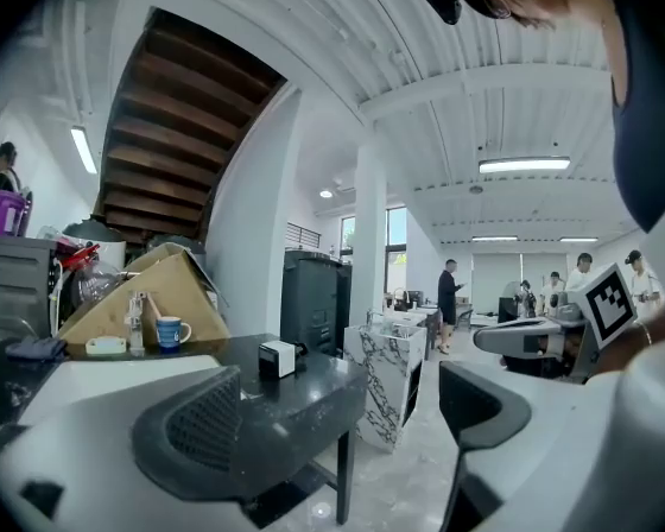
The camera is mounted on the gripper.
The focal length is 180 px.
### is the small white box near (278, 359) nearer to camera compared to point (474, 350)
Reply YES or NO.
YES

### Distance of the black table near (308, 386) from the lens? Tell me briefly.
The depth at the black table near (308, 386) is 0.3m.

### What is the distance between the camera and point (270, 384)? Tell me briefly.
The estimated depth of point (270, 384) from the camera is 0.3m.

